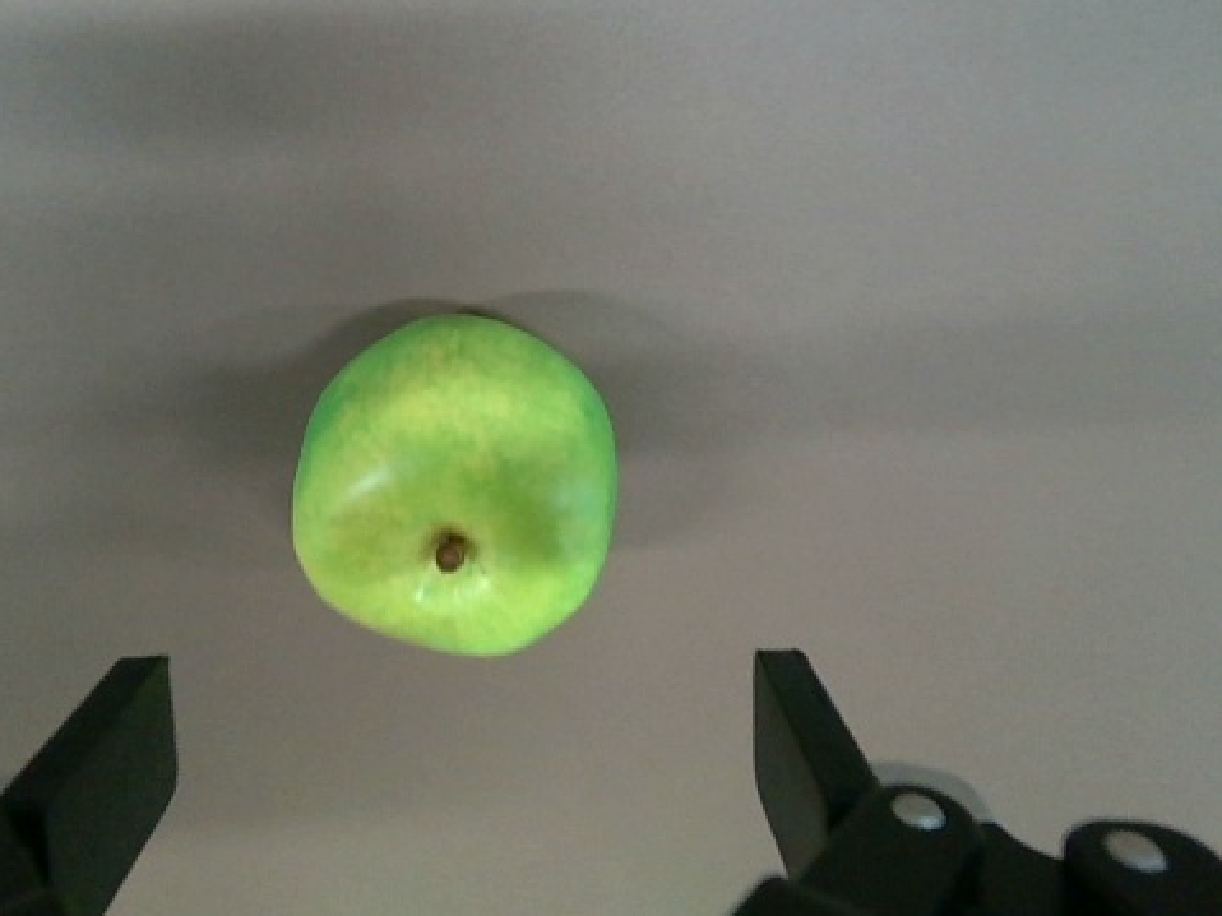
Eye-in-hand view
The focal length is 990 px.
Q1. What's the grasp width for the round green apple?
A1. 7.3 cm

